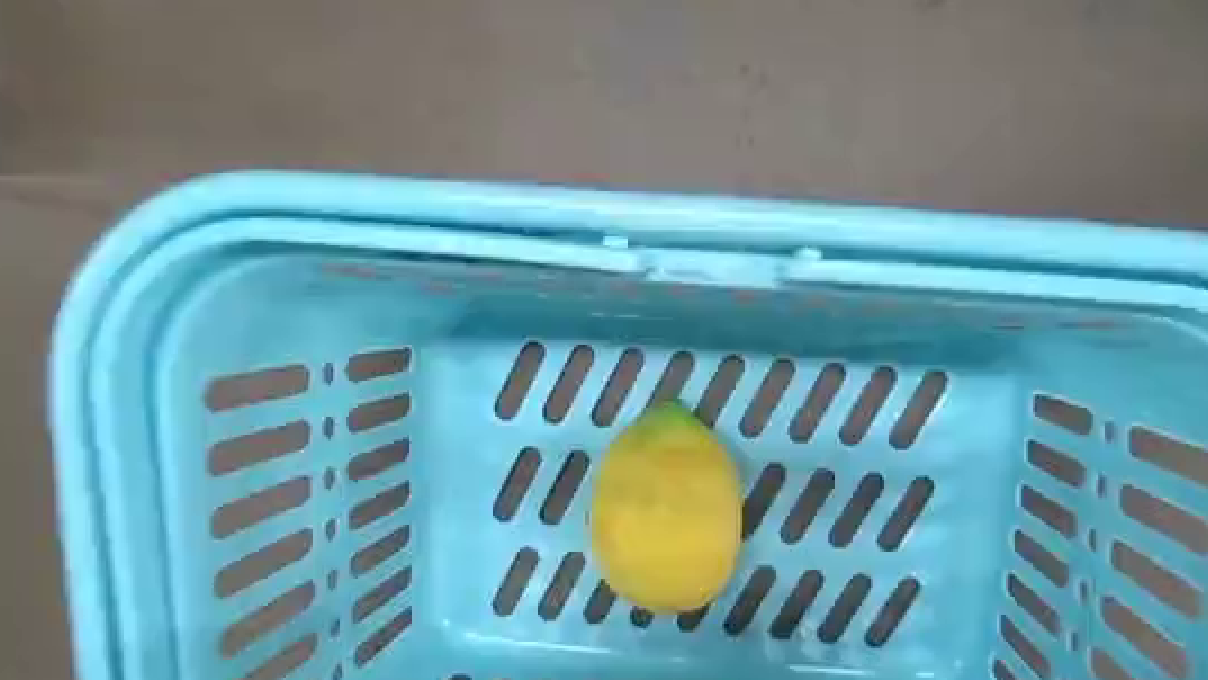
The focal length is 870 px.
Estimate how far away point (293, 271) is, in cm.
23.1
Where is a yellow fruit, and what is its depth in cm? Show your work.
Pixel: (666, 507)
Edges: (665, 401), (665, 613)
Apparent size = 613 - 401 = 212 px
True size ~ 8.6 cm
Depth = focal length * true size / apparent size = 870 * 8.6 / 212 = 35.3 cm
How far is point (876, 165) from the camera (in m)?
0.357
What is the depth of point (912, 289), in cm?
20.3
